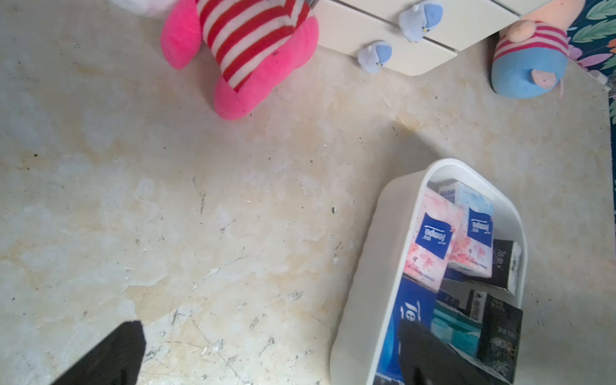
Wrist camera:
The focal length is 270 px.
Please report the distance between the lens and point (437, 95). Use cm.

37.2 cm

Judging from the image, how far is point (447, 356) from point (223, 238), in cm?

18.1 cm

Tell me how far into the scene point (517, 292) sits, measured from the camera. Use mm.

302 mm

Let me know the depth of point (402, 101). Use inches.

13.4 in

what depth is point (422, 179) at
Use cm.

25.1 cm

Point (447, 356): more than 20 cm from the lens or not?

nope

